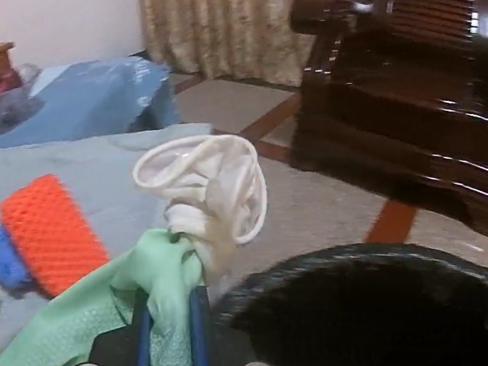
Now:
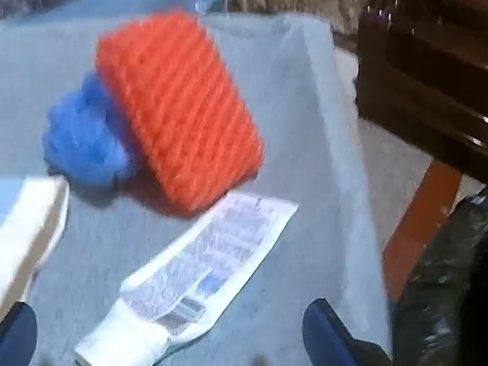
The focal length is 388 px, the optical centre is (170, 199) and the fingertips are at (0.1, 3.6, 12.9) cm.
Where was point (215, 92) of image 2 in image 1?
[70, 227]
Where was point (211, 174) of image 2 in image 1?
[72, 278]
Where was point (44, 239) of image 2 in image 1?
out of view
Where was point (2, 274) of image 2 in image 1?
out of view
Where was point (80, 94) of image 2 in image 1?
[2, 230]
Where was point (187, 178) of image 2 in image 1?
[56, 281]
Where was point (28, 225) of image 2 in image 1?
out of view
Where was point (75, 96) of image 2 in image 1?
out of view
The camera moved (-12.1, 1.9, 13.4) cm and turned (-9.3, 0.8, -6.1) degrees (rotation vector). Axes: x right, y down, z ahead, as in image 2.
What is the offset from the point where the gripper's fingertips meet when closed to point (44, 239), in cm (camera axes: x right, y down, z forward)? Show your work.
In image 1: out of view, so can't triangulate
Depth by eye ≈ 18.8 cm
Right of the camera ≈ -6.4 cm
Down from the camera ≈ 2.0 cm
From the fingertips = (right, down, depth) − fingertips = (-6.4, 2.0, 18.8) − (0.1, 3.6, 12.9) = (-6.5, -1.6, 5.9) cm
Would closing now pinch that exact spot? no
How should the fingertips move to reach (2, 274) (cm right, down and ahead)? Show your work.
In image 1: out of view, so can't triangulate
Depth by eye ≈ 16.0 cm
Right of the camera ≈ -7.5 cm
Down from the camera ≈ 3.4 cm
From the fingertips = (right, down, depth) − fingertips = (-7.5, 3.4, 16.0) − (0.1, 3.6, 12.9) = (-7.6, -0.2, 3.1) cm
Would closing now pinch that exact spot? no
